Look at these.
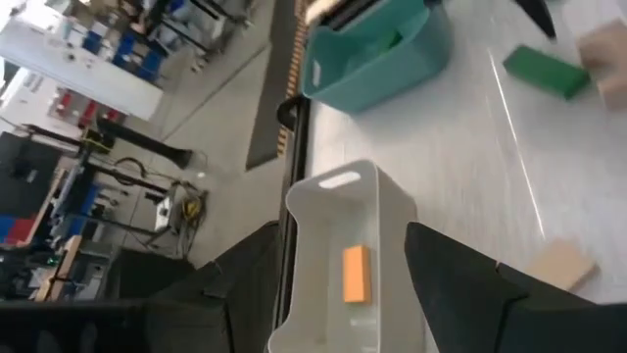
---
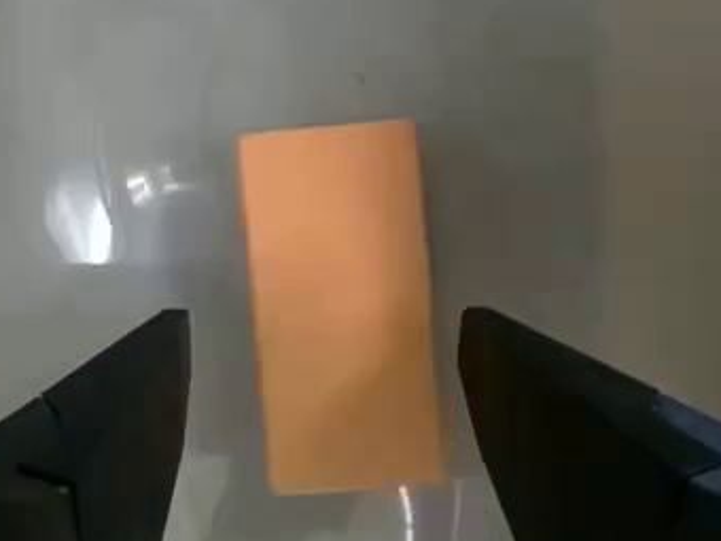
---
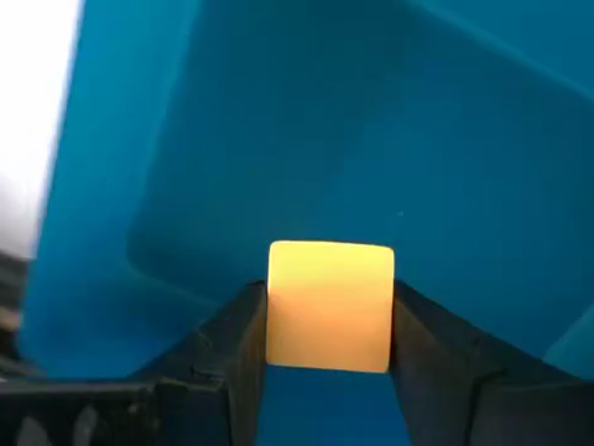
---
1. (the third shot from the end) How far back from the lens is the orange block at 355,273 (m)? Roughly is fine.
0.4 metres.
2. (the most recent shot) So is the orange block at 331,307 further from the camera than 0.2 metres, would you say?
Nope.
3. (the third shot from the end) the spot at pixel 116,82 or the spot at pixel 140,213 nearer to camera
The spot at pixel 140,213.
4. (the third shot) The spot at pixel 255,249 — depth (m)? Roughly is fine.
0.2 metres.
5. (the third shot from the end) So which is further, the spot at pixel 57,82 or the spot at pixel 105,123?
The spot at pixel 57,82.
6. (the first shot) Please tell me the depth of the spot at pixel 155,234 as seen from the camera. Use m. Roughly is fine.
3.2 metres.
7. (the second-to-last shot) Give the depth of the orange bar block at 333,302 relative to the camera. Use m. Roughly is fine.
0.1 metres.
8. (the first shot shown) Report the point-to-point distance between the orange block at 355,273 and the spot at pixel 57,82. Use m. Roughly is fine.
6.1 metres.
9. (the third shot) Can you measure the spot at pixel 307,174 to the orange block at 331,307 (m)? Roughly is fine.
0.1 metres.
